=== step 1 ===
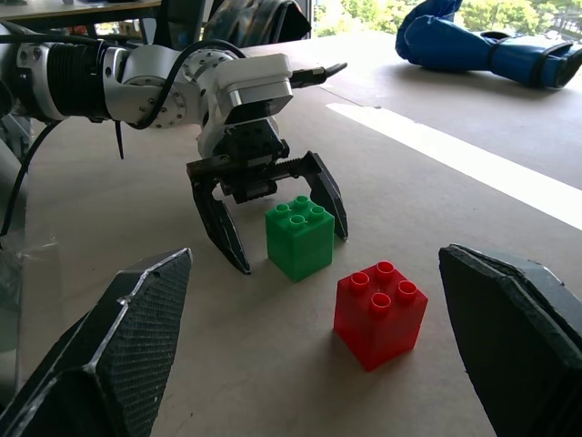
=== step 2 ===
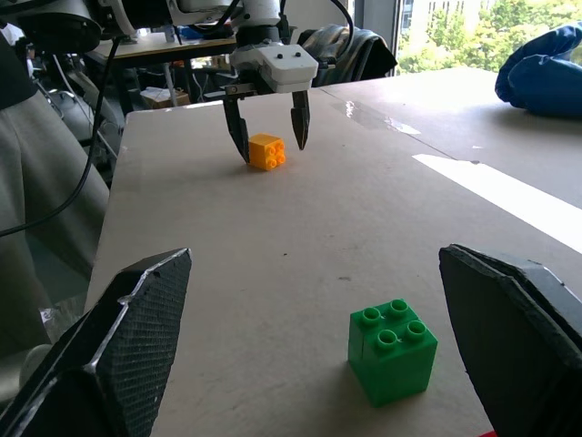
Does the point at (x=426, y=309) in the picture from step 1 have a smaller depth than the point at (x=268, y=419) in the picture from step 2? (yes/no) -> no
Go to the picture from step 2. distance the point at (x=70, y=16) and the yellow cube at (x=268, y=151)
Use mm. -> ~223 mm
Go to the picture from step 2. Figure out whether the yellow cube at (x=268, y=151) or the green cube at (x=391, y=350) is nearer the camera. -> the green cube
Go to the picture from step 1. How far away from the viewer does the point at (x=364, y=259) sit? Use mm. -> ~241 mm
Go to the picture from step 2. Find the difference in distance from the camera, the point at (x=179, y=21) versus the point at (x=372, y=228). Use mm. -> ~62 mm
